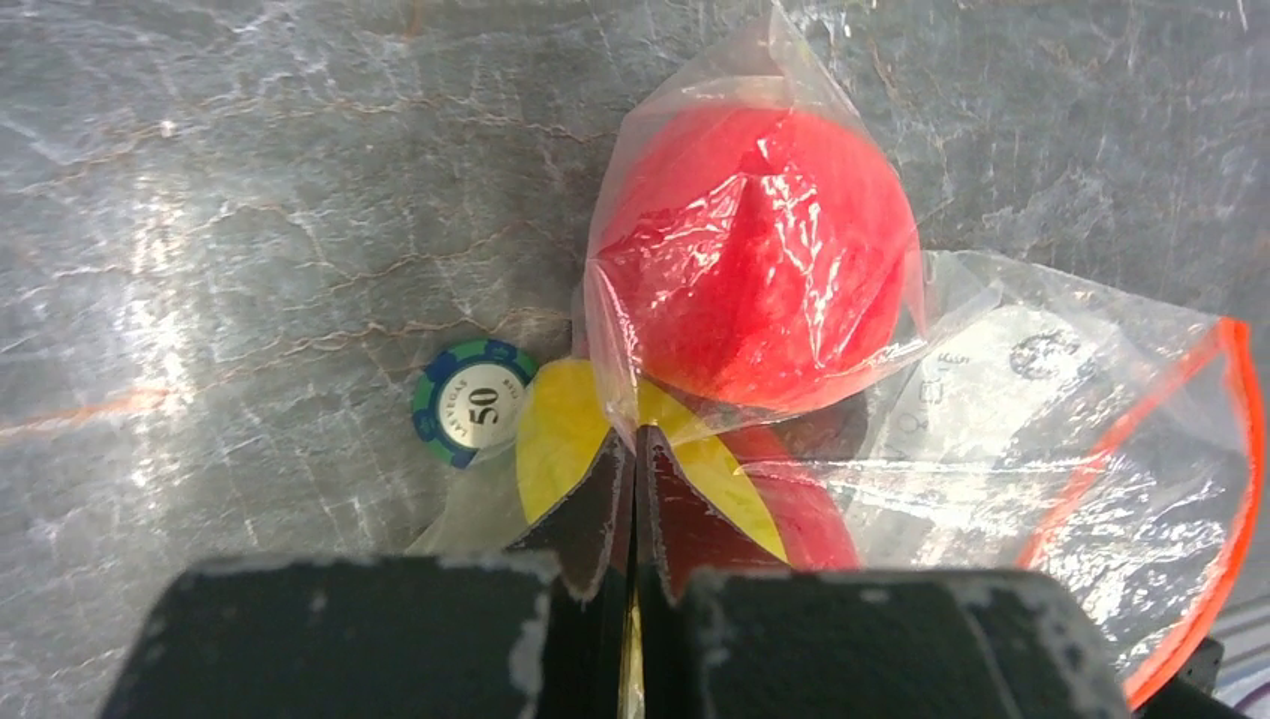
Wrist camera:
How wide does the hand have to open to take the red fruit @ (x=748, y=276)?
67 millimeters.
